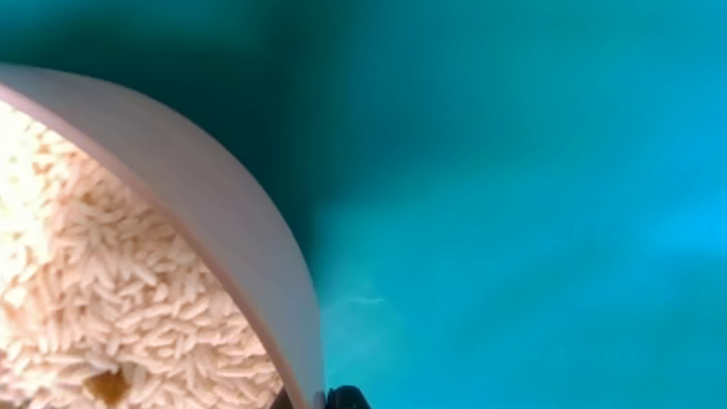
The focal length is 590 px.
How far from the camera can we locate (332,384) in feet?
0.474

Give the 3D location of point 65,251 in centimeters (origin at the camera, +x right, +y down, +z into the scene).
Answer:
(-5.8, 0.9, 10.9)

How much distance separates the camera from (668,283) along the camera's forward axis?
5.37 inches

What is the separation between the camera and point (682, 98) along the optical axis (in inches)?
4.75

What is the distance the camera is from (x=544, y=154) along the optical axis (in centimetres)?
12.4

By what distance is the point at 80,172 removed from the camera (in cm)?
10.6

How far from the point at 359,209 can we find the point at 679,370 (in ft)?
0.288

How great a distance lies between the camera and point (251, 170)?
0.123m

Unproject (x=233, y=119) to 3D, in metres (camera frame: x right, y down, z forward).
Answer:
(-0.027, -0.017, 0.120)

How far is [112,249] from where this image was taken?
11.0 centimetres

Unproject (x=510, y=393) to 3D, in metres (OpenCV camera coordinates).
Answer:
(0.036, 0.047, 0.147)

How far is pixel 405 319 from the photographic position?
0.455ft

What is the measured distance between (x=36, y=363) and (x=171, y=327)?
2.9 centimetres

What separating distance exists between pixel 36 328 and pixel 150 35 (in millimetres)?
63

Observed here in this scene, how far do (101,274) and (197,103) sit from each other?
0.039 meters

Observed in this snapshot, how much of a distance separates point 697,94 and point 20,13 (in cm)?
13.5

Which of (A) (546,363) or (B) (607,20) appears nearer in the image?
(B) (607,20)

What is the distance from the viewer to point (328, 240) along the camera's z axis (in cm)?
13.0

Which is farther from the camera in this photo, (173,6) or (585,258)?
(585,258)

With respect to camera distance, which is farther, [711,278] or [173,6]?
[711,278]

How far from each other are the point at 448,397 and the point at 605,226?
0.056m
